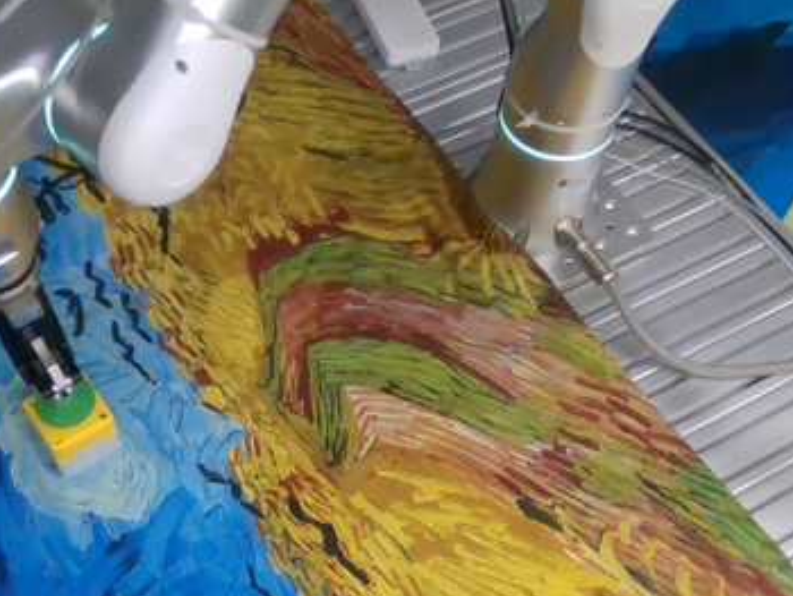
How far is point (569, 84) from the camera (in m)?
1.017
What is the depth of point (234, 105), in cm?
68.9
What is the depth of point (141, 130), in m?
0.651
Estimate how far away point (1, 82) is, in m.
0.670
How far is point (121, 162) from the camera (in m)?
0.661
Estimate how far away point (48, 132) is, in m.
0.708
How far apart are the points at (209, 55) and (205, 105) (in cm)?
3.2
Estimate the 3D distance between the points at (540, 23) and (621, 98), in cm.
11.8
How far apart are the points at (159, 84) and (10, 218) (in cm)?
18.7
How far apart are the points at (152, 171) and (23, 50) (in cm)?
11.2
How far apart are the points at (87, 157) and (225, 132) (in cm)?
9.3
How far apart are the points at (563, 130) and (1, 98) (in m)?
0.611
